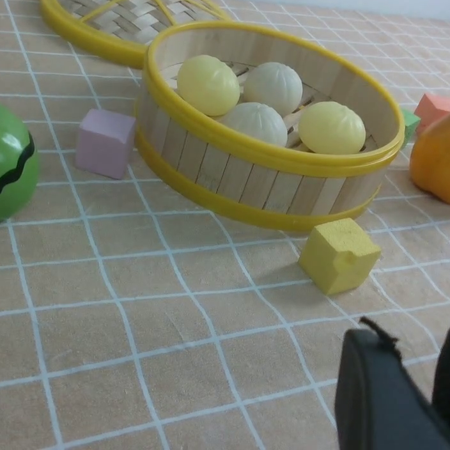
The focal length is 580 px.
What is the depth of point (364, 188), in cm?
43.9
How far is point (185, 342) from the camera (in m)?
0.332
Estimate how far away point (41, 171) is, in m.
0.418
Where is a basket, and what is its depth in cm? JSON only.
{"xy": [282, 188], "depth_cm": 40.9}
